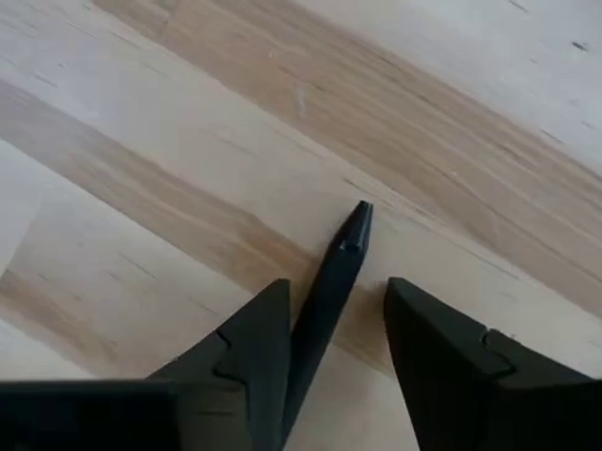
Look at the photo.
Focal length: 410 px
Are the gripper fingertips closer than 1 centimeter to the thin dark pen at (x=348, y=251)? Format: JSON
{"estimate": false}

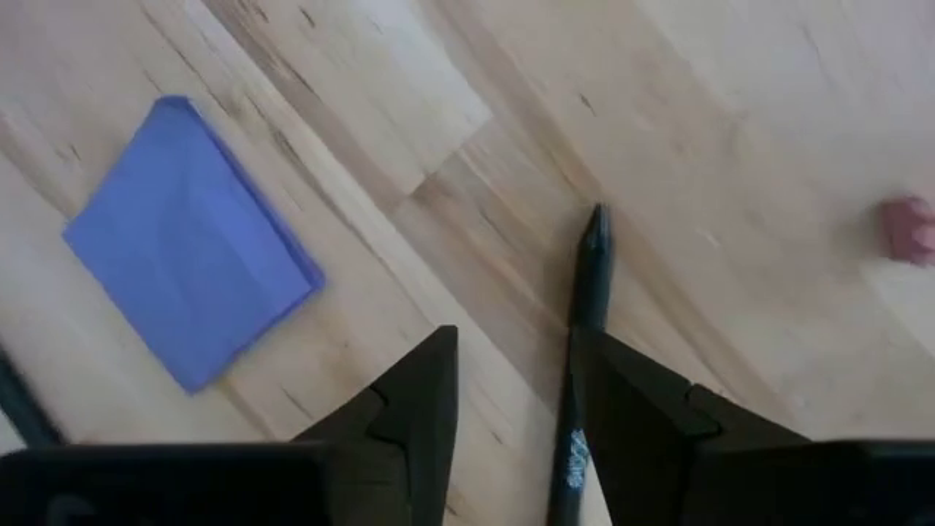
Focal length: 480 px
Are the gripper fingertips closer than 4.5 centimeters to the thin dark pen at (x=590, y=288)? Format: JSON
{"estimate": true}

